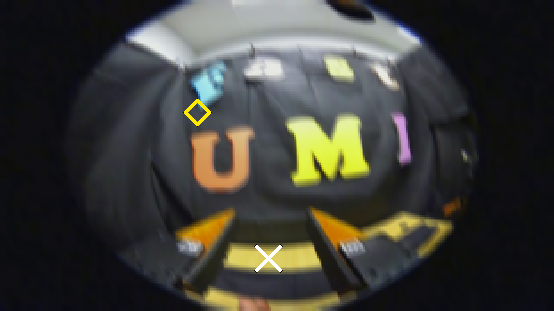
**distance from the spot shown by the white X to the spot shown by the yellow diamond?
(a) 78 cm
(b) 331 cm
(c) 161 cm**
(a) 78 cm

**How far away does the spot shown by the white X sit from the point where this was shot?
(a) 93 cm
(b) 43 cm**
(b) 43 cm

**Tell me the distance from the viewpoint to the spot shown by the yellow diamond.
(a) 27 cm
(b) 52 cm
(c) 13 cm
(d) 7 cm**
(b) 52 cm

